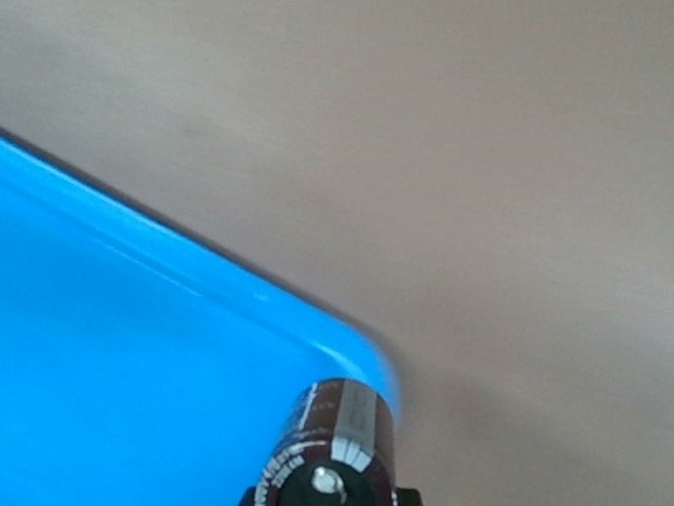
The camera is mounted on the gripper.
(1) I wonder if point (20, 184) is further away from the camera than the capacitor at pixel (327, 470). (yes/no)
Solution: Yes.
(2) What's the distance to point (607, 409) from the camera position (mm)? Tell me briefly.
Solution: The estimated depth of point (607, 409) from the camera is 292mm.
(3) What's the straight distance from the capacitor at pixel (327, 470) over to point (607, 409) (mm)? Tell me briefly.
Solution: The vector from the capacitor at pixel (327, 470) to point (607, 409) has a length of 205mm.
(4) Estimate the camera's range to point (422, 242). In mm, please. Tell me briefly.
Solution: Looking through the camera, point (422, 242) is about 289mm away.
